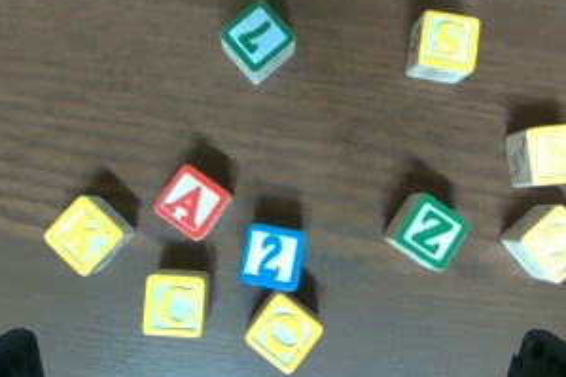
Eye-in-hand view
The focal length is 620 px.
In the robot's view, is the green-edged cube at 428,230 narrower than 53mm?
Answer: Yes
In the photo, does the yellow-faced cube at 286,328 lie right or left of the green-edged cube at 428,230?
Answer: Left
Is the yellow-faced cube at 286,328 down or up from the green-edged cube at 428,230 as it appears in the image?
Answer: Down
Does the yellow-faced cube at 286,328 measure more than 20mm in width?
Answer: Yes
